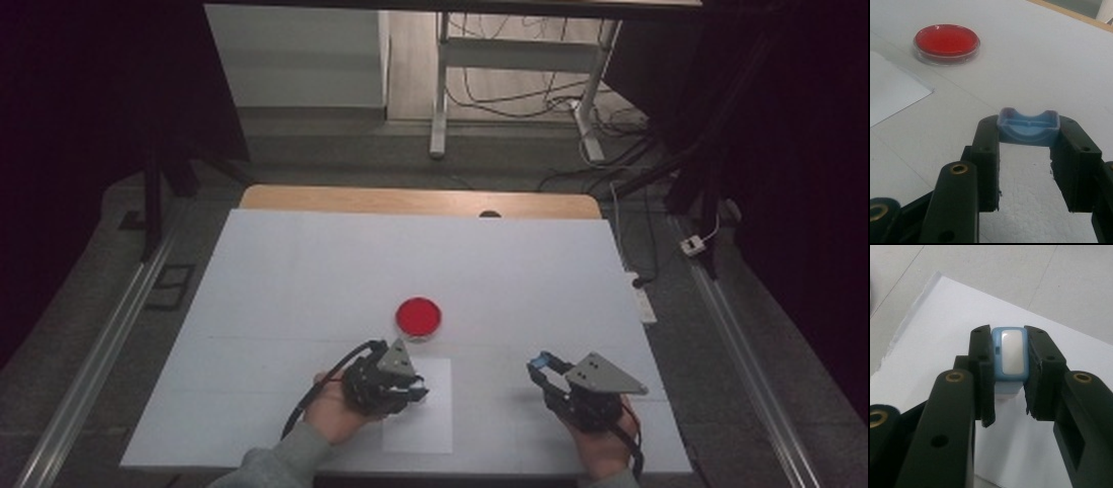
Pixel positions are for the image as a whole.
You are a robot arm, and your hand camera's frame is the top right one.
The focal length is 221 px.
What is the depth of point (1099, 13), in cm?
153.1
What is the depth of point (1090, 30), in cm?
37.2
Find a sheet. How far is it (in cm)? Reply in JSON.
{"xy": [877, 91], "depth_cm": 21.0}
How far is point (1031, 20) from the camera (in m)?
0.375
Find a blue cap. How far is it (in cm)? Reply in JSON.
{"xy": [1027, 125], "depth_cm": 9.5}
